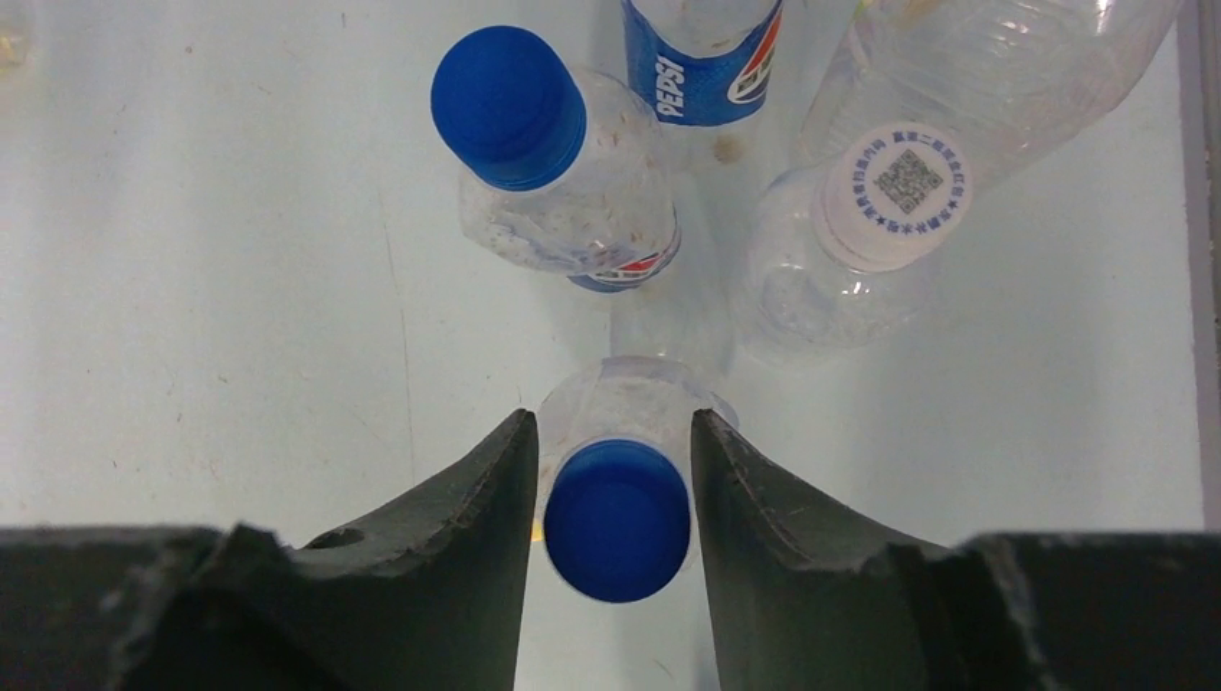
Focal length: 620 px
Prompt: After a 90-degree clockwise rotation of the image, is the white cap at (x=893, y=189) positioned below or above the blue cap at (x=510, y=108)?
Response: below

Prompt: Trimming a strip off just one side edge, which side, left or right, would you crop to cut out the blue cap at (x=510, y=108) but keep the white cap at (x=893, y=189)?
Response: left

